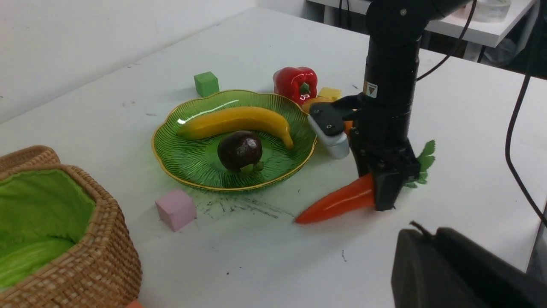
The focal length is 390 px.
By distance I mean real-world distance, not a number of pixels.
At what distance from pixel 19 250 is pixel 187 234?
18.2 cm

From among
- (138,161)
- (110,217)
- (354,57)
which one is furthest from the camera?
(354,57)

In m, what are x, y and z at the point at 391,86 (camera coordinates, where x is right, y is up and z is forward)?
(0.124, 0.078, 0.418)

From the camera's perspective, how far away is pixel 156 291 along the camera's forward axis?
0.43m

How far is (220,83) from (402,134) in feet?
1.42

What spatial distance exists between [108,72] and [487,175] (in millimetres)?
729

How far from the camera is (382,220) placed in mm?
505

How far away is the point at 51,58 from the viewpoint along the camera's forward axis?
2.333 ft

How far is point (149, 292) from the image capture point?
1.403 ft

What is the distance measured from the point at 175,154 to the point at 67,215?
0.18 metres

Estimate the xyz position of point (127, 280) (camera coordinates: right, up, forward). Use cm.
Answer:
(-15.1, -12.3, 39.2)

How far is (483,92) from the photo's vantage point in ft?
2.38

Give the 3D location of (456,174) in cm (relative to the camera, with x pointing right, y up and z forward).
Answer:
(25.8, -2.2, 55.5)

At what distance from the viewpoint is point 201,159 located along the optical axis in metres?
0.60

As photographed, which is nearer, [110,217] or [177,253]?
[110,217]

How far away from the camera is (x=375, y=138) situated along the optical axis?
45.1cm

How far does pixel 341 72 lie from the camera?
0.82 metres

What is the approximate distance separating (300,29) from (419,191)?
0.62 meters

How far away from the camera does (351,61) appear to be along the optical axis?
33.93 inches

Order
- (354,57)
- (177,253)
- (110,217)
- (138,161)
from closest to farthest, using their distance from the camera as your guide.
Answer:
(110,217)
(177,253)
(138,161)
(354,57)

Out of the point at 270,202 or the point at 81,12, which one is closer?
the point at 270,202

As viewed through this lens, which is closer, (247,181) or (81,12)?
(247,181)

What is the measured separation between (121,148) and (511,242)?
1.875 ft
